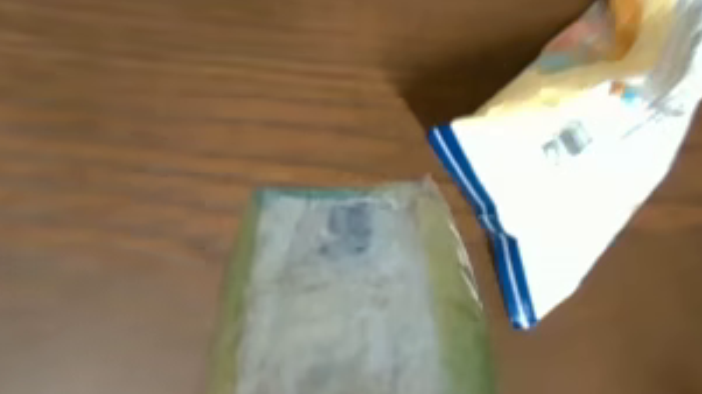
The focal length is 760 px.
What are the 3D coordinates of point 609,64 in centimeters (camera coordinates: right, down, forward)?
(12.8, -6.5, 37.3)

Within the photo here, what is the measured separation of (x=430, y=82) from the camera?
390 mm

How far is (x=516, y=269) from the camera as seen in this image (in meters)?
0.386

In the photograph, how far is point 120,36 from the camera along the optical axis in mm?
329

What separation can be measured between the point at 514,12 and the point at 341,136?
0.404ft

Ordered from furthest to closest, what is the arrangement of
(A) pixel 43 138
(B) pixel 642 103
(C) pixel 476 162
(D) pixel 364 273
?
1. (B) pixel 642 103
2. (C) pixel 476 162
3. (A) pixel 43 138
4. (D) pixel 364 273

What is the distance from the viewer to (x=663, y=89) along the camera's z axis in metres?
0.369

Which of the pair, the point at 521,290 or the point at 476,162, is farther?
the point at 521,290

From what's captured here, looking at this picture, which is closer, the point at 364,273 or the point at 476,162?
the point at 364,273

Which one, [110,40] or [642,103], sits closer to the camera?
[110,40]

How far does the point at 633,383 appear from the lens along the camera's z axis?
44.3cm

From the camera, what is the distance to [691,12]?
1.235ft

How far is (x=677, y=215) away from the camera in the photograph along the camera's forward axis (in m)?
0.458

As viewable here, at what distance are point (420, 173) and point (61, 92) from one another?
0.174 metres

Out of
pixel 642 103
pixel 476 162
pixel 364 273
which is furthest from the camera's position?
pixel 642 103

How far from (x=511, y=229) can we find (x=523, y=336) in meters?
0.077

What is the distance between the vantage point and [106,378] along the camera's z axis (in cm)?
32.5

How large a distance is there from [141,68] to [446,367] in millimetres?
287

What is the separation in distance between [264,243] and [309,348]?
16mm

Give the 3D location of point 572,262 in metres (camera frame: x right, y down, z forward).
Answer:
(0.116, 0.034, 0.395)

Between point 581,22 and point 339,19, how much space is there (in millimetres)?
141

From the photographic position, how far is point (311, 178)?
361 mm

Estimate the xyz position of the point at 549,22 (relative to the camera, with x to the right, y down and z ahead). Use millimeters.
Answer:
(110, -97, 420)
